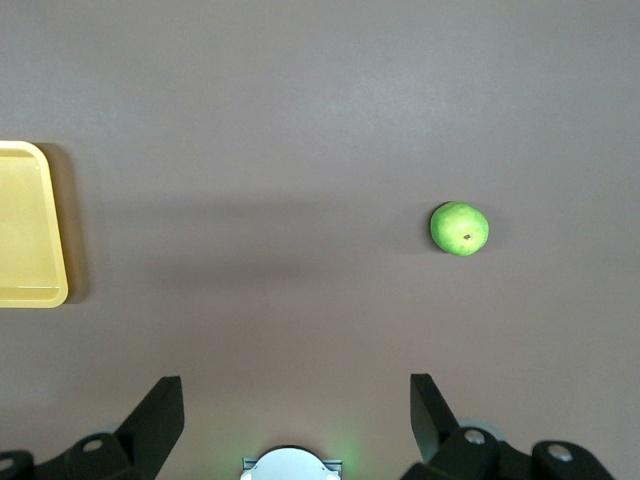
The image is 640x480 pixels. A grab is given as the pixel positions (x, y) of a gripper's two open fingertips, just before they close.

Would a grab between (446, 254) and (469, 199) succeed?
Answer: Yes

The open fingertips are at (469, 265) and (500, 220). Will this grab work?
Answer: No

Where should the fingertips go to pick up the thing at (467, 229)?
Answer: [[439, 252], [476, 202]]

